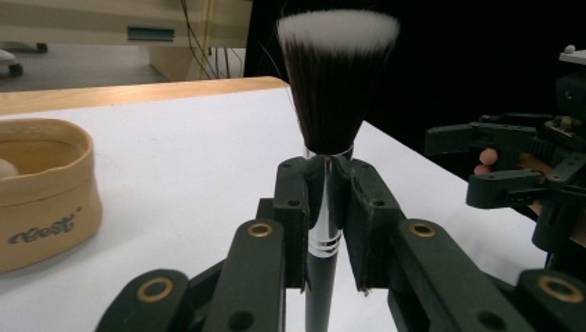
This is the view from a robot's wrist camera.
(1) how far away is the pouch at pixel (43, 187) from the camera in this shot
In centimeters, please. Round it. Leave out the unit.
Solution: 18
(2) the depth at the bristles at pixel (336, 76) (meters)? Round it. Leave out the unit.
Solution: 0.07
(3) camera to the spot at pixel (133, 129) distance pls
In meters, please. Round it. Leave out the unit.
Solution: 0.36
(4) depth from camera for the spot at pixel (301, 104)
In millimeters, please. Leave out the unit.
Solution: 78
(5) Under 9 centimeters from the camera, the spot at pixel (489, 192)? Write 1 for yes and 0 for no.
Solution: 0
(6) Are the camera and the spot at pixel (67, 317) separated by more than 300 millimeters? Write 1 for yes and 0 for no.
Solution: 0
